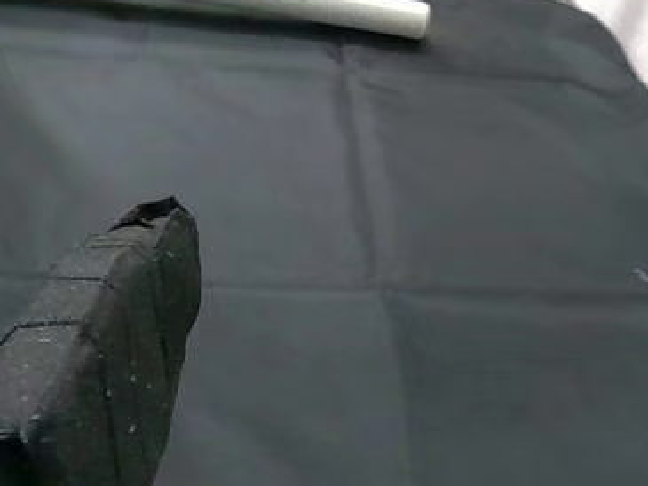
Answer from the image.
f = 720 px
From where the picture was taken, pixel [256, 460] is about 25 centimeters away.
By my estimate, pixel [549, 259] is 35 centimeters from the camera.
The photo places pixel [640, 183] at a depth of 41 centimeters.
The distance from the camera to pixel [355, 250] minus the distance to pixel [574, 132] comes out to -11 centimeters.
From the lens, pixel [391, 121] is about 44 centimeters away.
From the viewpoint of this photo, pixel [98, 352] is 7 centimeters away.
